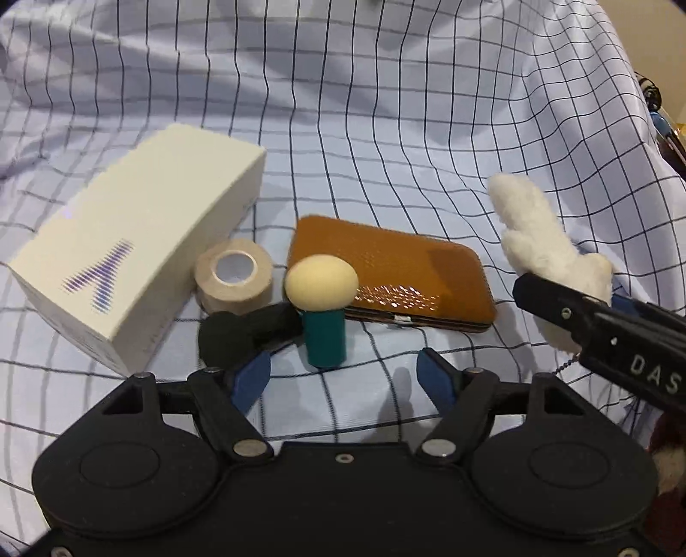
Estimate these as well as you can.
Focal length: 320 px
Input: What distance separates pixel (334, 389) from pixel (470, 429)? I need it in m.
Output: 0.105 meters
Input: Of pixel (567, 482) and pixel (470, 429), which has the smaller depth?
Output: Pixel (567, 482)
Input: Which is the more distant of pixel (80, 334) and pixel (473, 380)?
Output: Pixel (80, 334)
